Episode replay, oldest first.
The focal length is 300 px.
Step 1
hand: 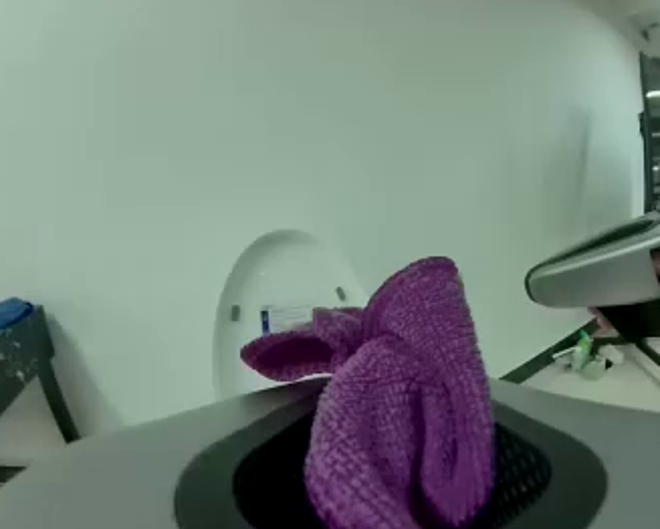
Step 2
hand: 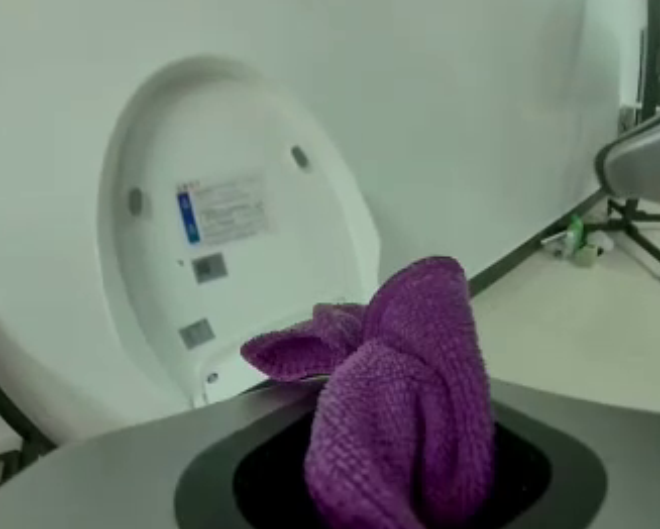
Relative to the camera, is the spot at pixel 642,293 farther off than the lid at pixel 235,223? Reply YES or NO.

YES

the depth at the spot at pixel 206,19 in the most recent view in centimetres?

I'd say 43.8 centimeters.

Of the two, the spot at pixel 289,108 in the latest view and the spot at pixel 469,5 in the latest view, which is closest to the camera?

The spot at pixel 289,108 in the latest view is closer to the camera.

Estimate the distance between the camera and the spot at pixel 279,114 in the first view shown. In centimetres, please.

The camera is 78.8 centimeters from the spot at pixel 279,114 in the first view shown.

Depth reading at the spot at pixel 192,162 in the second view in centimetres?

Estimated at 45.9 centimeters.

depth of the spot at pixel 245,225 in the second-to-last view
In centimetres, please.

The depth is 81.5 centimeters.

